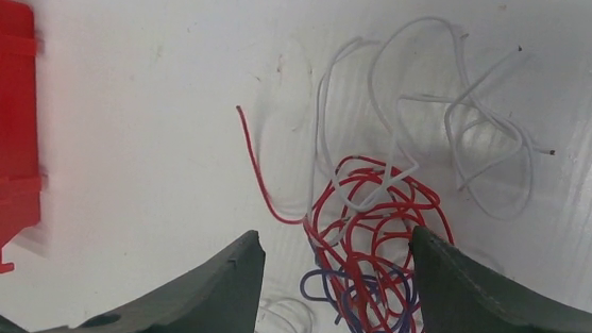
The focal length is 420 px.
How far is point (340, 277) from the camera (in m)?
0.194
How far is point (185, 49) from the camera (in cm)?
22.0
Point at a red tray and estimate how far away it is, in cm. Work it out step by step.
Location: (19, 177)
Edge pixels: (20, 4), (20, 230)
Size in pixels = 230 - 4 = 226 px
Physical size ~ 14.6 cm
Distance from the camera = focal length * physical size / size in pixels = 420 * 14.6 / 226 = 27.1 cm
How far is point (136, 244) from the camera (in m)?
0.257
